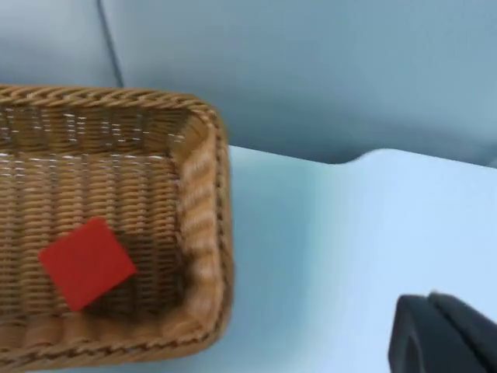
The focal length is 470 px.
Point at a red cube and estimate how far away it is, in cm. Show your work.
Pixel: (87, 262)
Endpoints: (67, 234), (106, 292)
Size in pixels = sqrt((106 - 67)^2 + (292 - 234)^2) = 70 px
True size ≈ 4.9 cm
Distance from the camera = focal length * true size / size in pixels = 470 * 4.9 / 70 = 32.9 cm
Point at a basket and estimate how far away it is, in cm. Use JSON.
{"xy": [135, 158], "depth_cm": 40.5}
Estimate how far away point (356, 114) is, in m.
0.481
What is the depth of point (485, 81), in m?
0.403
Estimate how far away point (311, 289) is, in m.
0.429
